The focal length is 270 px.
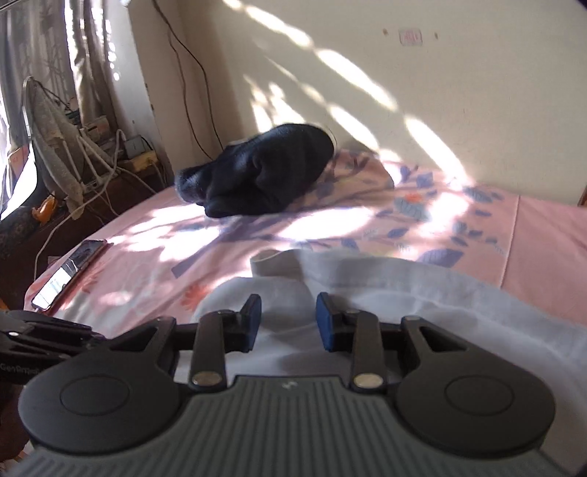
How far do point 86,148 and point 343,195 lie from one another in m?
0.62

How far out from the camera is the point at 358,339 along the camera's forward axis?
0.08 m

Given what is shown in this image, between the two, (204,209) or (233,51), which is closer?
(204,209)

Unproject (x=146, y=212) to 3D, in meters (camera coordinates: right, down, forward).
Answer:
(-0.264, -0.049, 0.453)

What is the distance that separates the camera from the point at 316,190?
0.39 m

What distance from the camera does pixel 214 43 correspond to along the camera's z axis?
1.664ft

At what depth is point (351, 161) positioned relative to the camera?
1.443 feet

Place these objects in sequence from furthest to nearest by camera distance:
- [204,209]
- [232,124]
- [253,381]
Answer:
[232,124]
[204,209]
[253,381]

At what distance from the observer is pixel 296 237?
0.29 m

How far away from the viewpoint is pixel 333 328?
0.311ft

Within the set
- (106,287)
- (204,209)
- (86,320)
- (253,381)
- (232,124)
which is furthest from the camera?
(232,124)

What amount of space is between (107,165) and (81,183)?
83 mm

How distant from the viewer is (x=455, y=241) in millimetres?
239

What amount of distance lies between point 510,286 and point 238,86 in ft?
2.04

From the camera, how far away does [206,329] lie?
0.08m

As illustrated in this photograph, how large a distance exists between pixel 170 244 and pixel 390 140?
363mm

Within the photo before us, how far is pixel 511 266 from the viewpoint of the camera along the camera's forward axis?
190 mm

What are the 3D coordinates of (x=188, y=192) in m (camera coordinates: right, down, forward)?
(-0.151, -0.069, 0.381)

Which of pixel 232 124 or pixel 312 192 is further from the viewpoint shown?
pixel 232 124

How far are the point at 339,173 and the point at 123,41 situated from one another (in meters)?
0.68

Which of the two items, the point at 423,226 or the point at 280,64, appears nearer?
the point at 423,226

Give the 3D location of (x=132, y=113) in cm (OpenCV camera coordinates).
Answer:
(-46.8, -37.0, 64.9)

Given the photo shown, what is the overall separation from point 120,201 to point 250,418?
0.69 m
